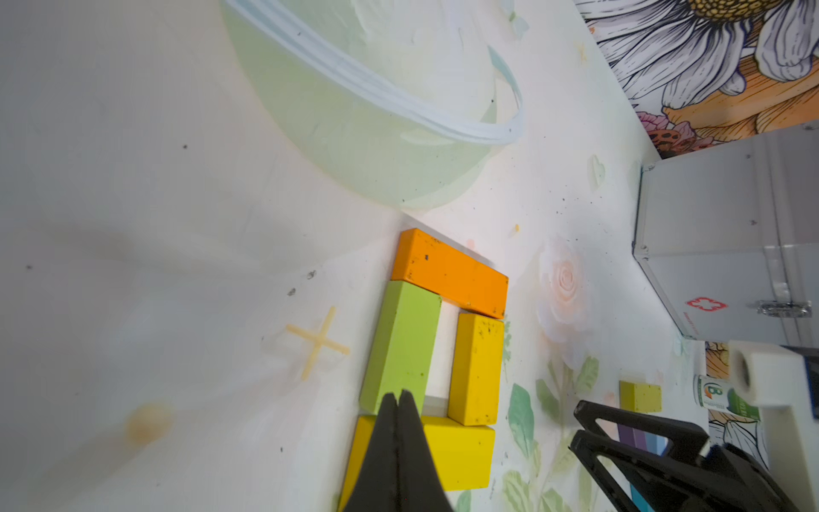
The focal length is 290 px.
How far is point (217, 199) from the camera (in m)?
0.12
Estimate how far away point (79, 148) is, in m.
0.10
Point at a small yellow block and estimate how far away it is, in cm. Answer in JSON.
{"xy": [640, 397], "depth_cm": 32.3}
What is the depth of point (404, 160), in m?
0.17
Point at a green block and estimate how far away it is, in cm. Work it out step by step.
Pixel: (404, 346)
Edge pixels: (372, 345), (431, 358)
Size in the image = √((431 − 372)² + (358 − 345)²) = 60 px
True size ≈ 3.2 cm
Distance from the camera = focal length × true size ÷ size in the image = 290 × 3.2 ÷ 60 = 15.5 cm
